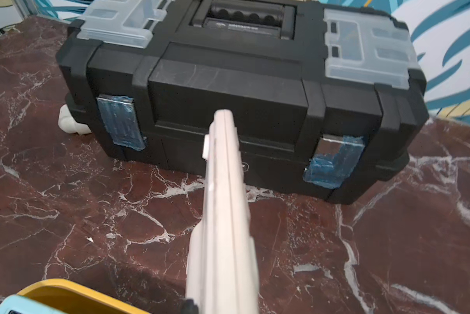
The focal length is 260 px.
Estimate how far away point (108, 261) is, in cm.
33.8
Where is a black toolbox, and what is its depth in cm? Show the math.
Position in the image: (241, 88)
Opposite edges: (59, 67), (428, 115)
Size in pixels = √((428 − 59)² + (115 − 67)²) = 372 px
Actual size ≈ 38.2 cm
Distance from the camera = focal length × actual size / size in pixels = 260 × 38.2 / 372 = 26.7 cm
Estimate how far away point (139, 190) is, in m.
0.40
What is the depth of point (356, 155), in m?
0.28
